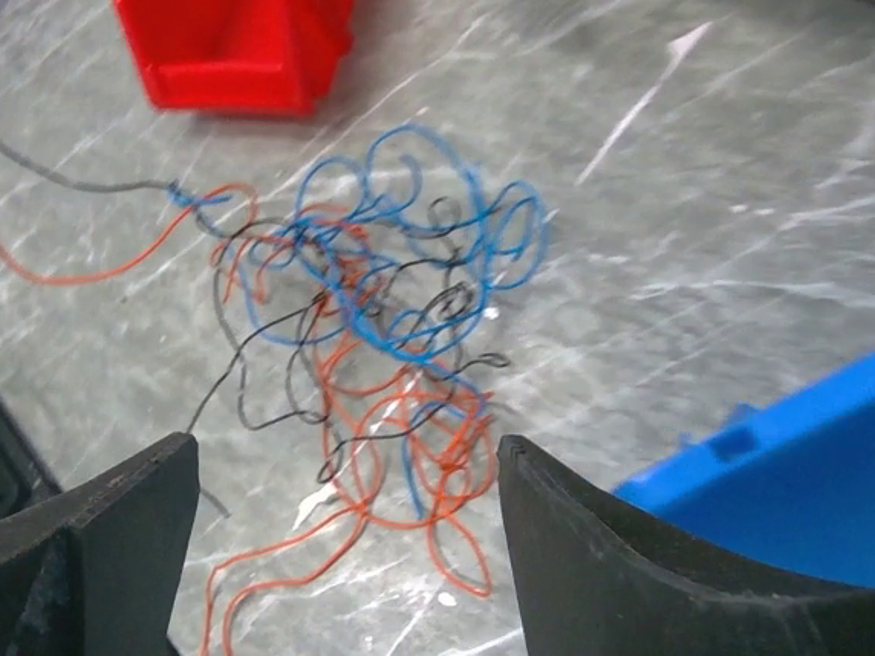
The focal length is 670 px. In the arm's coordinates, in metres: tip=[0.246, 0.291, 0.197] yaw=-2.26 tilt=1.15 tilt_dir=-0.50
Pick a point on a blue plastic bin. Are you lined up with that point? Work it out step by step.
Blue plastic bin: at (846, 485)
Spot straight below the gripper: (517, 490)
Offset right in the image ~ 0.133 m
Offset up in the image ~ -0.002 m
Image right, in the arm's axes = (cos(yaw), sin(yaw)) = (cos(-2.26), sin(-2.26)) = (-0.636, -0.772)
Image up, in the arm's axes = (-sin(yaw), cos(yaw)) = (0.772, -0.636)
Move = offset right * image right + offset up * image up = 0.133 * (-0.636, -0.772) + (-0.002) * (0.772, -0.636) = (-0.086, -0.101) m
New position = tip + move = (0.246, 0.291) + (-0.086, -0.101) = (0.160, 0.190) m
Distance to move = sqrt((-0.086)**2 + (-0.101)**2) = 0.133 m
Lined up (within 0.02 m)? 0.133 >= 0.02, so no
